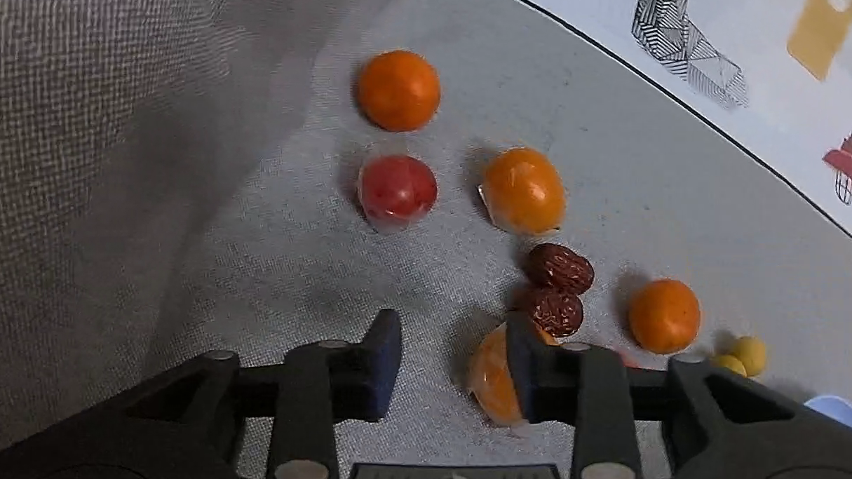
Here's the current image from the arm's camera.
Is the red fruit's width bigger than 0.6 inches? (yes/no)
Yes.

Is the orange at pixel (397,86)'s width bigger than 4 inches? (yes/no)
No.

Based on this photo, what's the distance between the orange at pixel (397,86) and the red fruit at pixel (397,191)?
2.0 inches.

